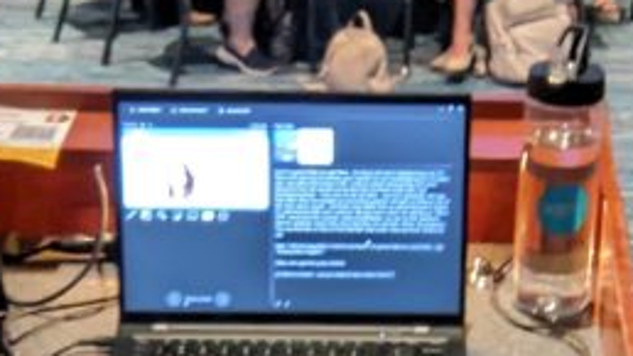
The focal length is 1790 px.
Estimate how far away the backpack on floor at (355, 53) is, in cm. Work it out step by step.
Edge pixels: (360, 13), (360, 93)
Real size ≈ 29.3 cm
Size in pixels = 93 - 13 = 80 px
Depth = focal length · real size / size in pixels = 1790 · 29.3 / 80 = 655.6 cm
